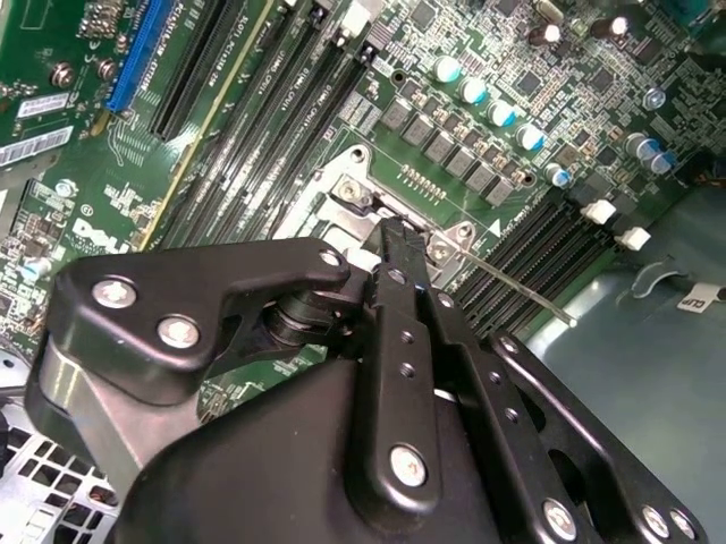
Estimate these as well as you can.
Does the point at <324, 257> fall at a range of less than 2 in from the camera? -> nope
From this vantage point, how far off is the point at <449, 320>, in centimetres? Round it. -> about 12 cm
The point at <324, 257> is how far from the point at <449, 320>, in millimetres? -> about 37 mm
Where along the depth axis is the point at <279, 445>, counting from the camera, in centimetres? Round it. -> about 7 cm
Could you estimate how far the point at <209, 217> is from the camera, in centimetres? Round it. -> about 19 cm
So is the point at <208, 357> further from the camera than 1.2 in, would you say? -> yep
